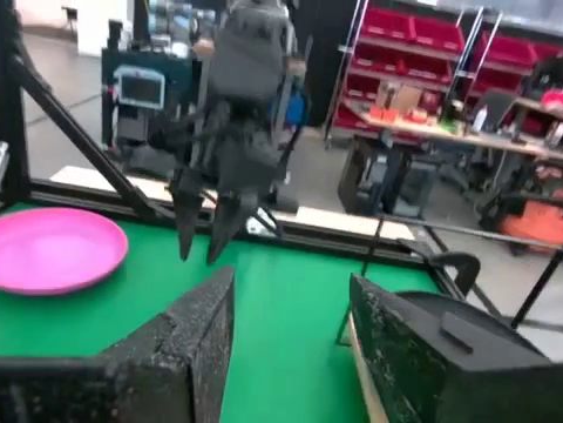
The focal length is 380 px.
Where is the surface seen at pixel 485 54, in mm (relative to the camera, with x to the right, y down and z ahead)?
(1948, -1507, 3806)

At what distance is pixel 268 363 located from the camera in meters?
0.414

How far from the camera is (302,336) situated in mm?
462

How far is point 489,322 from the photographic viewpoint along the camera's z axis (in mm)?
414

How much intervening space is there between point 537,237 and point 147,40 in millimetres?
2962

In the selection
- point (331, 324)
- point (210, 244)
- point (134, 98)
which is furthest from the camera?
point (134, 98)

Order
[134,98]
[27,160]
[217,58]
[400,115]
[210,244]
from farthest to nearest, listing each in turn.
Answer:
1. [400,115]
2. [134,98]
3. [27,160]
4. [210,244]
5. [217,58]

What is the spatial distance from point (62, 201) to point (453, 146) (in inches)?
136.60

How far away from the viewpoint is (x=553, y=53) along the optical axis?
3.912 m

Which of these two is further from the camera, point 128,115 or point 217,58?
point 128,115

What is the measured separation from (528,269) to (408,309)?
3007 mm

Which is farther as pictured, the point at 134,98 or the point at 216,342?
the point at 134,98

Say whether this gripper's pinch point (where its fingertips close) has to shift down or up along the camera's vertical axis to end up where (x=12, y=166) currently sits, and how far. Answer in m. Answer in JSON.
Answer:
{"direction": "up", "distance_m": 0.090}

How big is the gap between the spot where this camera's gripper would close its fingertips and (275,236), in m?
0.523

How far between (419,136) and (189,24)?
188.6cm

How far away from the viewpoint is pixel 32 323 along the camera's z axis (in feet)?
1.257

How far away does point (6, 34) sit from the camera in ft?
1.559

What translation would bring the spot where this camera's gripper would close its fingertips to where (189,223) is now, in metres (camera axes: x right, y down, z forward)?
(-0.094, -0.007, 0.265)

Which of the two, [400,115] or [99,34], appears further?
[99,34]

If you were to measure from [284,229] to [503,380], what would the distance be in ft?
2.025

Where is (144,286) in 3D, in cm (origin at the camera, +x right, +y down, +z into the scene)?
(-17.7, 9.6, 47.6)

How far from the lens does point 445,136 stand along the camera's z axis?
9.034 feet

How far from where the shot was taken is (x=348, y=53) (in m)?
3.622

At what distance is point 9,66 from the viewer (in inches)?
19.31

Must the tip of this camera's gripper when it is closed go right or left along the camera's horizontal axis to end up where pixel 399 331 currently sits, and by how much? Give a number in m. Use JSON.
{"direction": "right", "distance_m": 0.022}

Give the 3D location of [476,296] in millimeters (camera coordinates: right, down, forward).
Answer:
(1087, 477, 2206)

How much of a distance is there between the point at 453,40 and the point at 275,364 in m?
4.012
